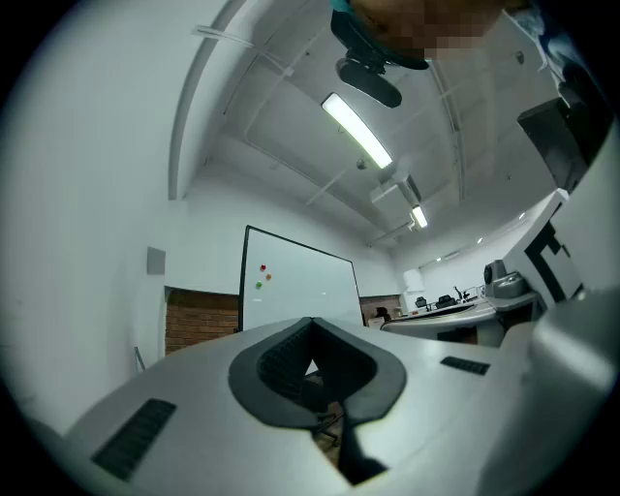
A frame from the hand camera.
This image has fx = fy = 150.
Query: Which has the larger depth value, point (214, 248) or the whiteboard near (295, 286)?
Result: point (214, 248)
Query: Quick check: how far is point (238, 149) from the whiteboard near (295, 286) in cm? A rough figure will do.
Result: 186 cm
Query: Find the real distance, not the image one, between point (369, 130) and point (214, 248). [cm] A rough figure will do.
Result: 210 cm
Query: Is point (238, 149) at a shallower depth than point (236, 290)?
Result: no
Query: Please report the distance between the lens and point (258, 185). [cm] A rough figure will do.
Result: 201 cm
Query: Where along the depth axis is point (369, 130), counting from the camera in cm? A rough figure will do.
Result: 133 cm
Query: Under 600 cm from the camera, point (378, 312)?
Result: yes
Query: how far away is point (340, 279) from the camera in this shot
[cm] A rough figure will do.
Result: 133 cm
